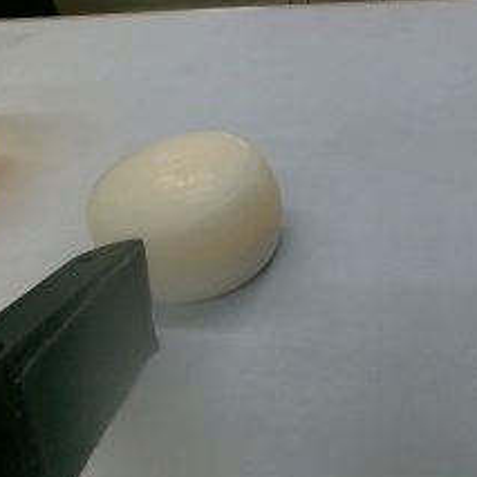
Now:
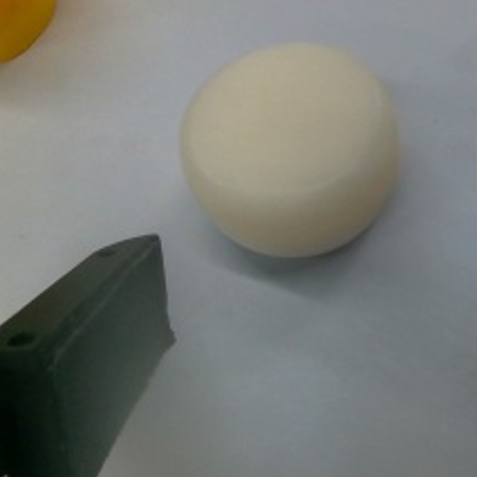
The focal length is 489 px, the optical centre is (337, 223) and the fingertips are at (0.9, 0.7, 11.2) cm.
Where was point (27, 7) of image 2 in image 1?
out of view
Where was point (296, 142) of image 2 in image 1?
[186, 183]
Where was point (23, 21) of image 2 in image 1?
out of view
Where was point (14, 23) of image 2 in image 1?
out of view
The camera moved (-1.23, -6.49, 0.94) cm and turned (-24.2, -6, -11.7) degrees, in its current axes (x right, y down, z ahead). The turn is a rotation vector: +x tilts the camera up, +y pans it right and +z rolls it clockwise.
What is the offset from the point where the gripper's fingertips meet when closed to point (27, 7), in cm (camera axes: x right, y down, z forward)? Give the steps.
In image 1: out of view, so can't triangulate
Depth ≈ 20.9 cm
Right of the camera ≈ -13.4 cm
Down from the camera ≈ -9.3 cm
From the fingertips = (right, down, depth) - fingertips = (-13.4, -9.3, 20.9) - (0.9, 0.7, 11.2) = (-14.3, -10.0, 9.7) cm
Would the fingertips close on that exact spot? no
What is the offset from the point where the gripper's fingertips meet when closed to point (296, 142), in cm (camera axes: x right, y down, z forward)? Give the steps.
In image 1: (186, 183)
Lens distortion: small
With the camera's turn undone = (186, 183) rotated by (24.2, 6, 11.7) degrees = (258, -71)
Shift in y = -71 - 142 = -213 px
Pixels from centre = -71 - 223 = -294 px
Depth = (focal length * move down - pixels from centre * move ahead) / shift = (489 * (-6.49) - (-294) * 0.94) / (-213) = (-3173.61 - (-276.36)) / (-213) = -2897.25 / (-213) = 13.6 cm
Right of the camera = (x - centre x) * depth / focal length = (296 - 337) * 13.6 / 489 = -1.1 cm
Down from the camera = (y - centre y) * depth / focal length = (142 - 223) * 13.6 / 489 = -2.3 cm
From the fingertips = (right, down, depth) - fingertips = (-1.1, -2.3, 13.6) - (0.9, 0.7, 11.2) = (-2.0, -3.0, 2.4) cm
Would the fingertips close on that exact spot? no
